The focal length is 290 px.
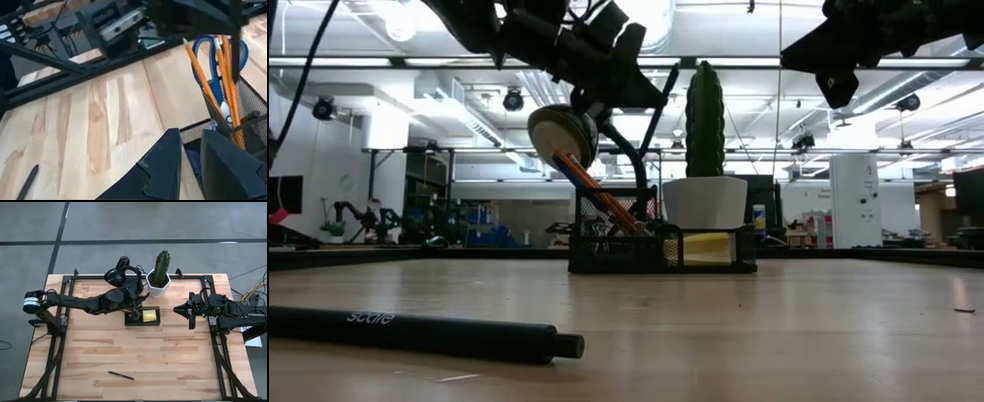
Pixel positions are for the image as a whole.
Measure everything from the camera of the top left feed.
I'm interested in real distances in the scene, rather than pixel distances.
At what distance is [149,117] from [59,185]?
18.9 centimetres

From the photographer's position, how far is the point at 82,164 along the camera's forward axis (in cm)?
49.3

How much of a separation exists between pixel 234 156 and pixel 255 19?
69.6cm

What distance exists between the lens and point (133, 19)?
0.838ft

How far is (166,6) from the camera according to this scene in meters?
0.25

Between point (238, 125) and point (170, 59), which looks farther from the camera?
point (170, 59)

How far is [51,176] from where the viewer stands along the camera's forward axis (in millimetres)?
500

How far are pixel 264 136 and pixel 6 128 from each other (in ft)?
1.91

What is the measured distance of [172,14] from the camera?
251mm

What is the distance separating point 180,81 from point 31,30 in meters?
1.41

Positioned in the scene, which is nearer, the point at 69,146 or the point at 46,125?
the point at 69,146

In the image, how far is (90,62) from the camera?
783 millimetres

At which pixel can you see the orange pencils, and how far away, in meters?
(234,103), 0.334 meters

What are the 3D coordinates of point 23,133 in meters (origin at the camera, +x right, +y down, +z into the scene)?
(-0.231, 0.072, 0.645)

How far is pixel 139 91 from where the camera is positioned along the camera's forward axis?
0.61m

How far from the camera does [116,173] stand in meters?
0.45

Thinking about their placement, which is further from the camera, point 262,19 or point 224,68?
point 262,19

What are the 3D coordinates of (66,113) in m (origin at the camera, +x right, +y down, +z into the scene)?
(-0.142, 0.029, 0.647)
